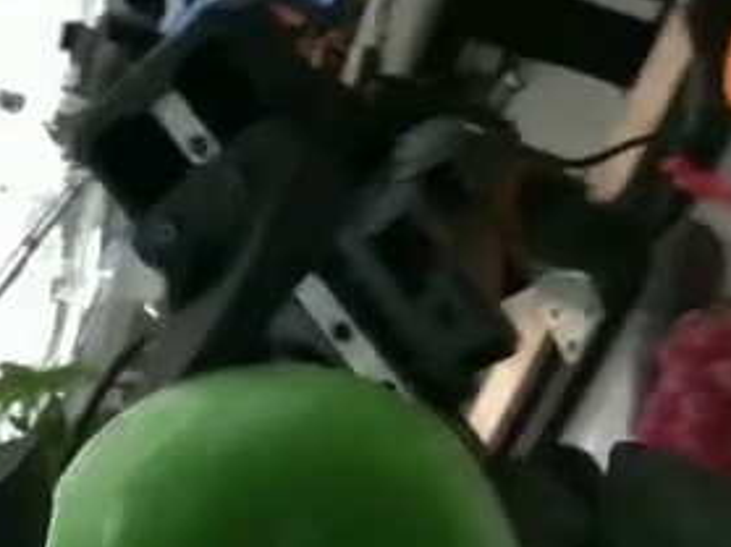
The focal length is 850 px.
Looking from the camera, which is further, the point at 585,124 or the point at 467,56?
the point at 467,56

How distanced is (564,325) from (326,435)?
0.551 meters

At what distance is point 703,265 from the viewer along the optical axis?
0.514 metres

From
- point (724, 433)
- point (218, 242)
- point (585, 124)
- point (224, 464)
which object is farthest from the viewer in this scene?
point (585, 124)

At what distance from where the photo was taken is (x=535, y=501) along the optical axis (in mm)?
219

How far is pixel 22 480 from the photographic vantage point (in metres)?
0.089

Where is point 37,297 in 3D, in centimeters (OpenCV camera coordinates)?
(-154.6, 10.9, 384.1)

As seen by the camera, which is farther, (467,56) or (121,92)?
(467,56)

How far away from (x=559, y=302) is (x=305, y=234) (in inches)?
18.93

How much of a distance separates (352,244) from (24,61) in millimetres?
4317

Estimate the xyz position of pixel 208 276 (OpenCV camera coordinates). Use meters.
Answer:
(-0.037, 0.001, 0.197)

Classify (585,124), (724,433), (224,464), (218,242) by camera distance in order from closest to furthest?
(224,464), (218,242), (724,433), (585,124)

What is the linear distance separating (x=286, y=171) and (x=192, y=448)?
0.320 ft

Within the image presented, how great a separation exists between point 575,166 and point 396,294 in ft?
1.435

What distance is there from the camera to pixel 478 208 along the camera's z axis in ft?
0.924

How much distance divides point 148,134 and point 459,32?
2.395ft

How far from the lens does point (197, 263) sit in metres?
0.204

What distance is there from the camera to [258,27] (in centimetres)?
21.3

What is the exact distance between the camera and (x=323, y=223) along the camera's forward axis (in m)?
0.199

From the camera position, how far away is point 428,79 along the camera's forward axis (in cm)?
91.1

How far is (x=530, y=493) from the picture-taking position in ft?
0.718

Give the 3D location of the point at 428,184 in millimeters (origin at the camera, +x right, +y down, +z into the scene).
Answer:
(17, -26, 259)
